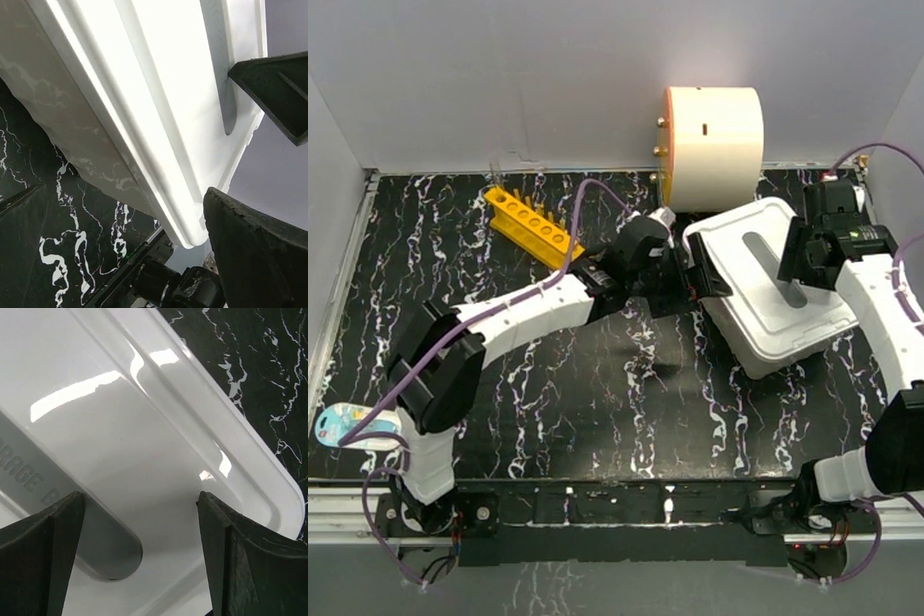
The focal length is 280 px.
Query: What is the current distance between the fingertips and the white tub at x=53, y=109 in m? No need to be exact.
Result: 0.09 metres.
